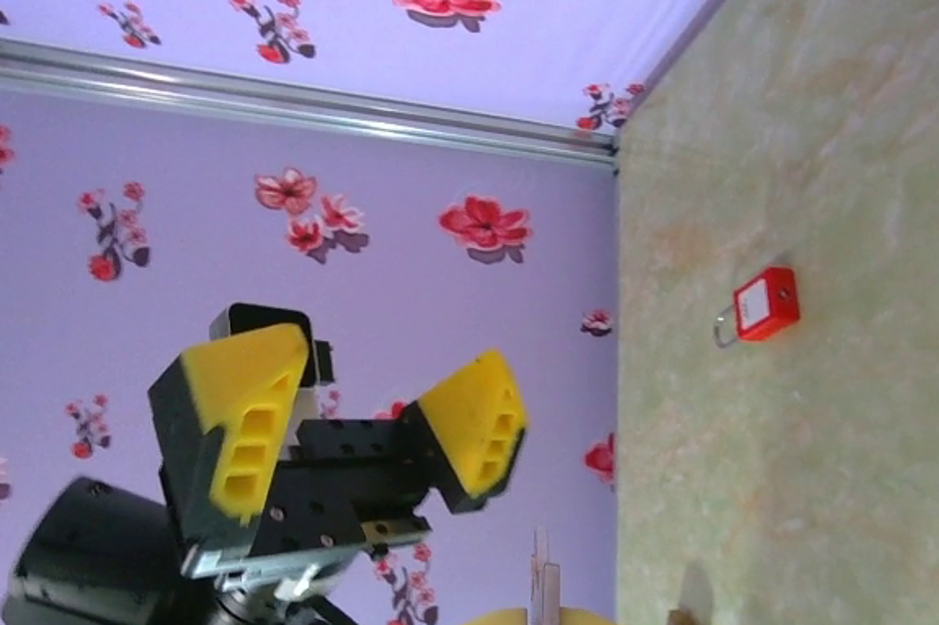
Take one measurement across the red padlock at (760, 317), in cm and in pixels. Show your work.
Physical span ≈ 4.2 cm
Edge pixels: (742, 285), (770, 335)
Span in pixels = sqrt((770 - 742)^2 + (335 - 285)^2) = 57 px
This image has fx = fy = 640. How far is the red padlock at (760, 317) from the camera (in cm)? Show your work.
Depth = focal length * physical span / span in pixels = 640 * 4.2 / 57 = 47.2 cm
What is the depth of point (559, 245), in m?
0.83
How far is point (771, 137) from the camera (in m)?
0.47
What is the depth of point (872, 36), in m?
0.38
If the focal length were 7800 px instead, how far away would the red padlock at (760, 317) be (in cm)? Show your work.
Depth = focal length * physical span / span in pixels = 7800 * 4.2 / 57 = 574.7 cm
